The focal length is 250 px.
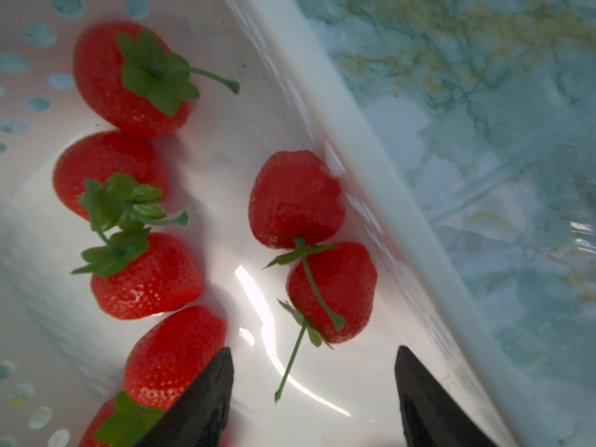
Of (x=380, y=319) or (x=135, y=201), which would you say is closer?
(x=135, y=201)

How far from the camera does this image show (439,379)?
0.447ft

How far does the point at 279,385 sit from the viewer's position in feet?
0.48

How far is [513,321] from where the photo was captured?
12.8 cm

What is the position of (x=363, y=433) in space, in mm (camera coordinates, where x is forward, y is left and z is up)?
(145, -38, -114)

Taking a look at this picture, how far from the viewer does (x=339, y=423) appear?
145mm

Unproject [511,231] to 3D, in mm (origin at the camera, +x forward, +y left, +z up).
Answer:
(121, -106, -4)

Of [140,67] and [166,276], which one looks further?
[166,276]

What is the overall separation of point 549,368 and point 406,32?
6.96 inches

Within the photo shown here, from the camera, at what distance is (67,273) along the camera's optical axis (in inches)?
5.68

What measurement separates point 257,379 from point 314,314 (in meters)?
0.07

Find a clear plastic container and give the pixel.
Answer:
(540, 202)

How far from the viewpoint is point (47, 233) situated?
0.463 feet

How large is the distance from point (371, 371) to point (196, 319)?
0.321ft

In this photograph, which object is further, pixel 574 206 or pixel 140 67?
pixel 574 206

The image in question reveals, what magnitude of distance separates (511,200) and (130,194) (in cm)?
17.6

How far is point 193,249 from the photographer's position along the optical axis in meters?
0.14

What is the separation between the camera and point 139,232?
0.11 m
